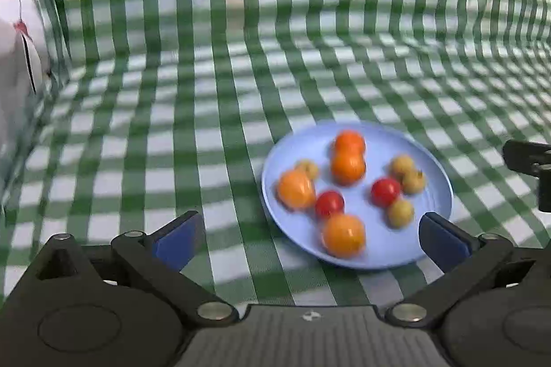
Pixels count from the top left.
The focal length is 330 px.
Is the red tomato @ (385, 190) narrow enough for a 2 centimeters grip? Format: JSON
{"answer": false}
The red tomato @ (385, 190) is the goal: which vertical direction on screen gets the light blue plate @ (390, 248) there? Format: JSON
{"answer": "up"}
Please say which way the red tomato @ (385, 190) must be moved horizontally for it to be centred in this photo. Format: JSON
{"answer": "left"}
